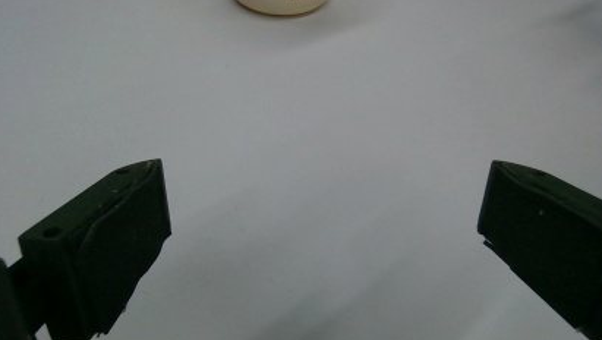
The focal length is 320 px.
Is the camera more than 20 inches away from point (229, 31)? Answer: No.
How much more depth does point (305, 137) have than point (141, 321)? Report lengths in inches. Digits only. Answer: 2.8
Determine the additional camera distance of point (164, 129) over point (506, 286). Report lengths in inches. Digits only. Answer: 1.9
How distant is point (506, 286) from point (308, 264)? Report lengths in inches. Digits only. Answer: 3.9
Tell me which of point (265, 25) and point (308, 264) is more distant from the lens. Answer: point (265, 25)
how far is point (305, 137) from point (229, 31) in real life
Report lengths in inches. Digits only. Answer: 5.4
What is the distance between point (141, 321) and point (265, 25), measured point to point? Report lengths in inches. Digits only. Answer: 9.9
